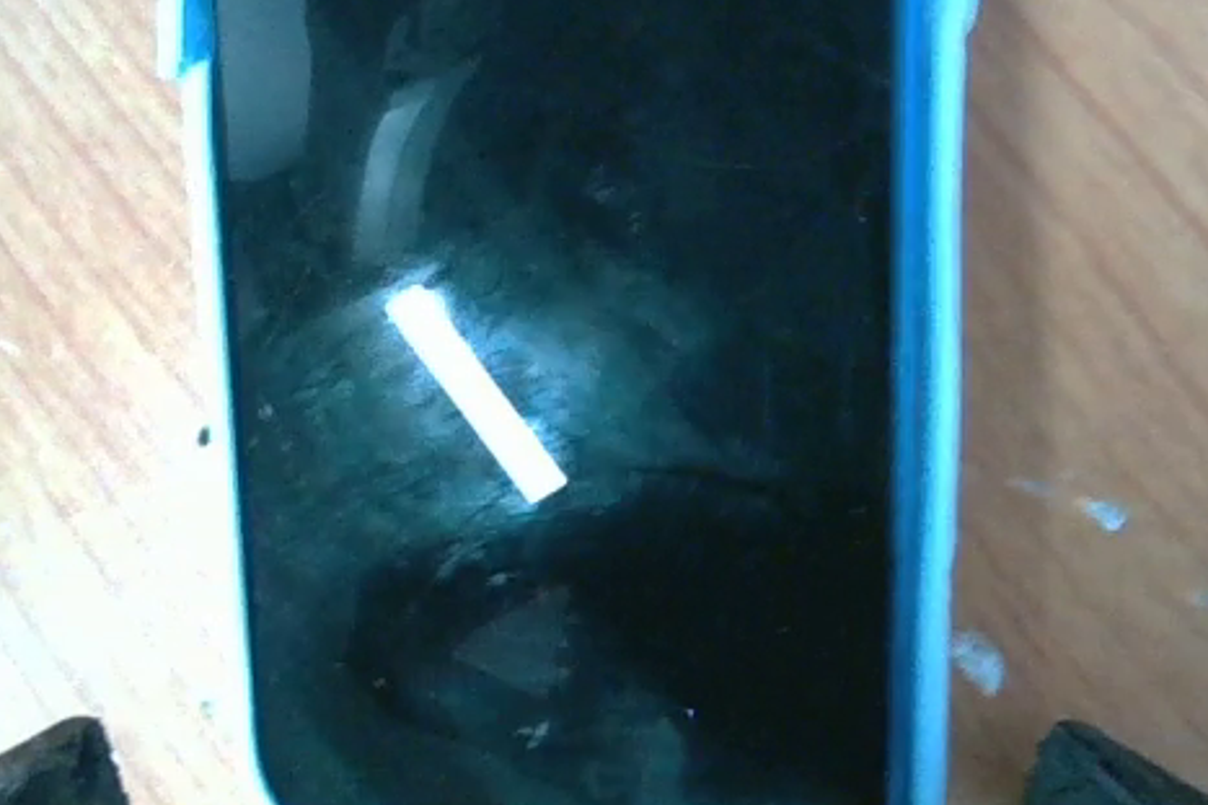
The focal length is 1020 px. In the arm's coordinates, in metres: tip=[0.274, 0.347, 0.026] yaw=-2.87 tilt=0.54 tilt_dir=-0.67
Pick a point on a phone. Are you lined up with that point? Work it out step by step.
Phone: pixel (572, 97)
Going straight down, the gripper lands at: (584, 746)
Error right in the image ≈ 0.000 m
Error up in the image ≈ 0.061 m
Image right, in the arm's axes = (cos(yaw), sin(yaw)) = (cos(-2.87), sin(-2.87)) = (-0.963, -0.268)
Image up, in the arm's axes = (-sin(yaw), cos(yaw)) = (0.268, -0.963)
Move = error right × image right + error up × image up = 0.000 × (-0.963, -0.268) + 0.061 × (0.268, -0.963) = (0.016, -0.059) m
Goal = tip + move = (0.274, 0.347) + (0.016, -0.059) = (0.290, 0.288) m
Distance to move = √(0.016² + (-0.059)²) = 0.061 m
Lined up (within 0.02 m)? 0.061 ≥ 0.02, so no
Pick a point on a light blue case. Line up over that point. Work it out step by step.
Light blue case: pixel (929, 508)
Going straight down, the gripper lands at: (584, 746)
Error right in the image ≈ 0.031 m
Error up in the image ≈ 0.025 m
Image right, in the arm's axes = (cos(yaw), sin(yaw)) = (cos(-2.87), sin(-2.87)) = (-0.963, -0.268)
Image up, in the arm's axes = (-sin(yaw), cos(yaw)) = (0.268, -0.963)
Move = error right × image right + error up × image up = 0.031 × (-0.963, -0.268) + 0.025 × (0.268, -0.963) = (-0.023, -0.032) m
Goal = tip + move = (0.274, 0.347) + (-0.023, -0.032) = (0.251, 0.315) m
Distance to move = √((-0.023)² + (-0.032)²) = 0.039 m
Lined up to begin with (within 0.02 m)? 0.039 ≥ 0.02, so no
